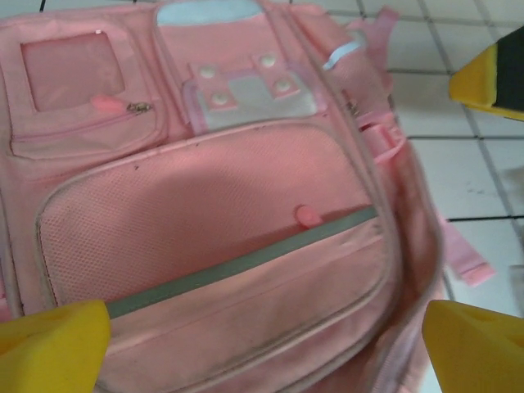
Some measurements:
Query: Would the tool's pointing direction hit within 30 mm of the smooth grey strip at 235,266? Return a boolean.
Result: False
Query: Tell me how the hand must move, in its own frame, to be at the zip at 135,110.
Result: Estimate: 103 mm to the left, 21 mm up and 194 mm forward.
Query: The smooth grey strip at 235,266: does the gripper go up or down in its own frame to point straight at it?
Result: To aim directly at the smooth grey strip at 235,266, the end effector must shift, in its own frame, down.
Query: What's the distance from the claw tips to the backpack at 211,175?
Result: Something like 144 mm.
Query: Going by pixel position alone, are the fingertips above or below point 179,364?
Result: The fingertips appear above point 179,364 in the camera image.
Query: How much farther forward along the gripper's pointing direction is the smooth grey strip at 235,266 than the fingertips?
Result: Approximately 89 mm.
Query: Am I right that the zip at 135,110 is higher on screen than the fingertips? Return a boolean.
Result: True.
